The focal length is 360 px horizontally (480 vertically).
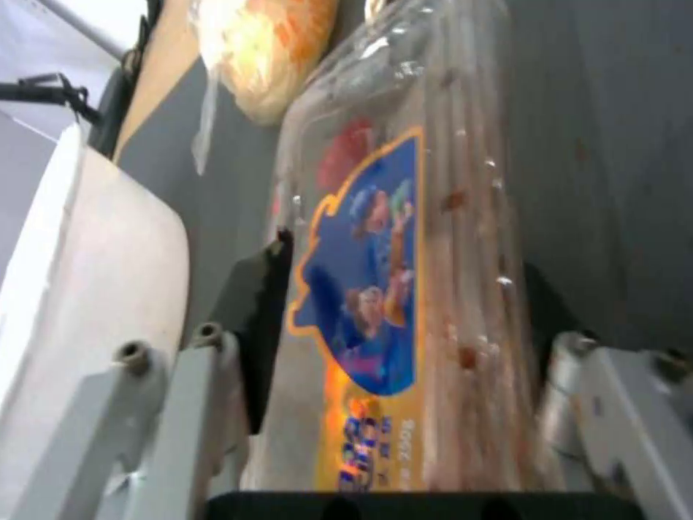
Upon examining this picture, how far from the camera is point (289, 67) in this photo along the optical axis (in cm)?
20.8

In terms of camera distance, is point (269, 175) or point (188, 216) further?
point (188, 216)

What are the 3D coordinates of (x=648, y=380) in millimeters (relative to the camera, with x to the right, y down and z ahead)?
(60, 18, 70)

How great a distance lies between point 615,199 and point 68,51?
1.022 metres

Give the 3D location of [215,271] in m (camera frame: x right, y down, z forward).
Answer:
(-0.094, 0.006, 0.255)

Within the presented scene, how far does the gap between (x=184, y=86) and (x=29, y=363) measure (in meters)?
0.319

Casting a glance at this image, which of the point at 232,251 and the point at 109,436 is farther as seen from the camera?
the point at 232,251

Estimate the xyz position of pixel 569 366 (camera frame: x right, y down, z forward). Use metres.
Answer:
(0.052, 0.019, 0.083)

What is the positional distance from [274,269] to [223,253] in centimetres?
15.4

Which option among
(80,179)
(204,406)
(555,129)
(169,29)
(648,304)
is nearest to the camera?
(204,406)

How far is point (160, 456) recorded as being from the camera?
6.2 centimetres

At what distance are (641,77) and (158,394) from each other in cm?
15.3

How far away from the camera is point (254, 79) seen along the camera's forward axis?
0.213m

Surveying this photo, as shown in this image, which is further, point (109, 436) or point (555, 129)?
point (555, 129)

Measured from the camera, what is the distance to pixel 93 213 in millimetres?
223

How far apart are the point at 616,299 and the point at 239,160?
0.794ft

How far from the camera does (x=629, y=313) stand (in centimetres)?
9.8

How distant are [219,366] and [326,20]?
0.184m

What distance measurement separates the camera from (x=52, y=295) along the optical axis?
0.193m

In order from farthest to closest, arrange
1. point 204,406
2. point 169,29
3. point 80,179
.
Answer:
point 169,29 > point 80,179 > point 204,406

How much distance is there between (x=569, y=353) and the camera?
0.083 m

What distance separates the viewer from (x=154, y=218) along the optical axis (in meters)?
0.275

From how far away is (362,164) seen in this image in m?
0.138
